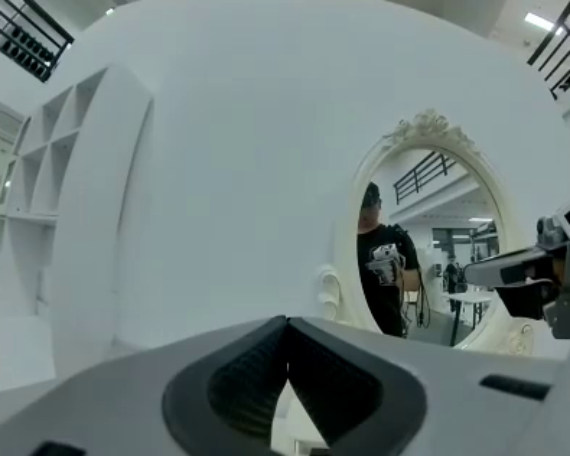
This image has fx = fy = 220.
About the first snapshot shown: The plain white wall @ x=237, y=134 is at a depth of 68.4 cm.
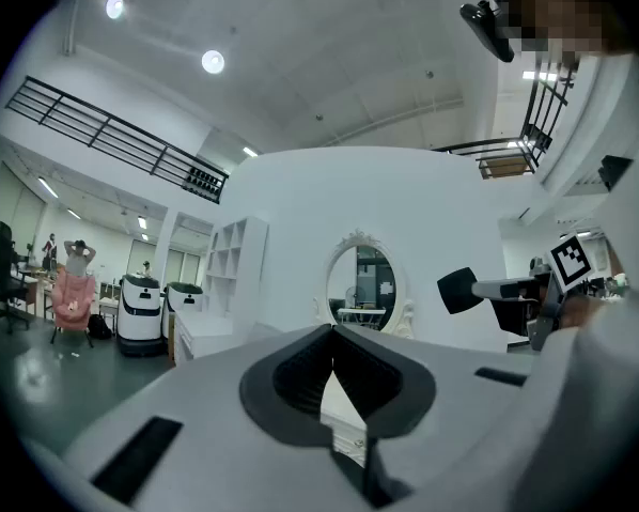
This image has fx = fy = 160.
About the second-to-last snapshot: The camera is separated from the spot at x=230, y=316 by 59.1 cm.
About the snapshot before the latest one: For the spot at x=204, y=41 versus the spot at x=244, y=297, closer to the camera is the spot at x=244, y=297.
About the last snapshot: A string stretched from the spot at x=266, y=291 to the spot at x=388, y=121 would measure 569.5 cm.
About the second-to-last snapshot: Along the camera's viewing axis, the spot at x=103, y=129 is 60.3 cm out.
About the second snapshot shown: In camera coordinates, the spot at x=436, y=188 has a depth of 80.2 cm.
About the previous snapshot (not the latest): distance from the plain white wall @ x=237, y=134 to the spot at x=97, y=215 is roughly 57.0 cm
